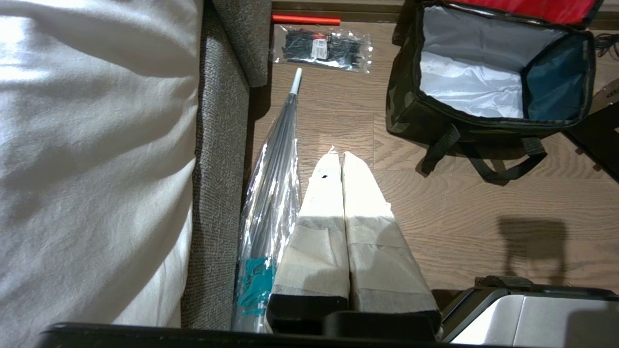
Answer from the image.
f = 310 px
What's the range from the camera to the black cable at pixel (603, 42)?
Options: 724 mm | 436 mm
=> 724 mm
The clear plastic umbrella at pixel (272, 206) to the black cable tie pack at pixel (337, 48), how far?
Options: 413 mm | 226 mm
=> 413 mm
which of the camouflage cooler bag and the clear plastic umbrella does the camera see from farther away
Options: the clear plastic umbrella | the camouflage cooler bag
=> the camouflage cooler bag
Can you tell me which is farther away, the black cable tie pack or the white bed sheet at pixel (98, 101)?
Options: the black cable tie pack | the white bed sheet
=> the black cable tie pack
